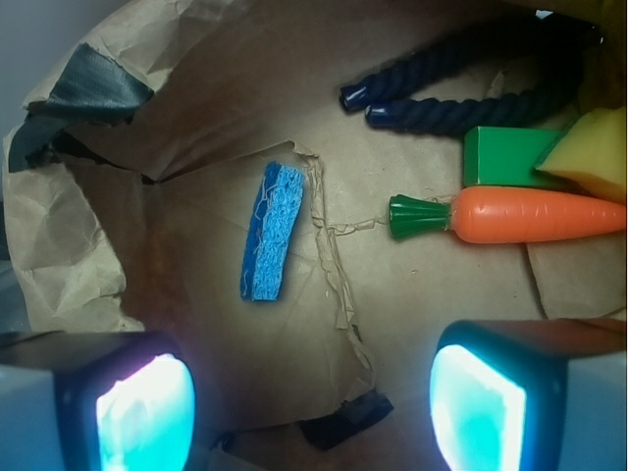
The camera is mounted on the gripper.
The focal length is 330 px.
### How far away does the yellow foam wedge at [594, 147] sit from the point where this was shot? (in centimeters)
13.0 cm

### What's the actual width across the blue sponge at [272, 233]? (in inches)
0.8 in

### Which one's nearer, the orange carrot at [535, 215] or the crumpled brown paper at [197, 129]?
The orange carrot

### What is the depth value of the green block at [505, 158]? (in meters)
0.155 m

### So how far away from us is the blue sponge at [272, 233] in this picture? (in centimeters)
16.0 cm

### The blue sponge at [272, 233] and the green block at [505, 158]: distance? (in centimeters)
12.2 cm

